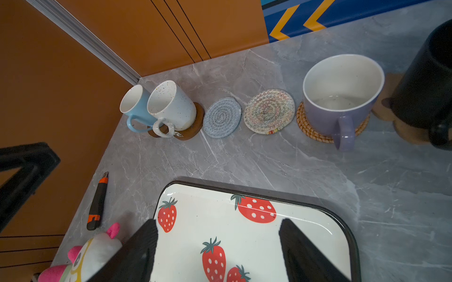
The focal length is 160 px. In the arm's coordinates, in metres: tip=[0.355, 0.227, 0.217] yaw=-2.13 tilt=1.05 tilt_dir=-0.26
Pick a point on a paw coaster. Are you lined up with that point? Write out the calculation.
Paw coaster: at (384, 107)
Going straight down, the gripper lands at: (278, 229)
Offset right in the image ≈ 0.190 m
Offset up in the image ≈ 0.156 m
Image right, in the arm's axes = (cos(yaw), sin(yaw)) = (cos(-2.13), sin(-2.13)) = (-0.531, -0.848)
Image up, in the arm's axes = (-sin(yaw), cos(yaw)) = (0.848, -0.531)
Move = offset right × image right + offset up × image up = 0.190 × (-0.531, -0.848) + 0.156 × (0.848, -0.531) = (0.031, -0.244) m
Target = tip + move = (0.355, 0.227) + (0.031, -0.244) = (0.386, -0.017) m
Distance to move = √(0.031² + (-0.244)²) = 0.246 m
Lined up (within 0.02 m)? 0.246 ≥ 0.02, so no
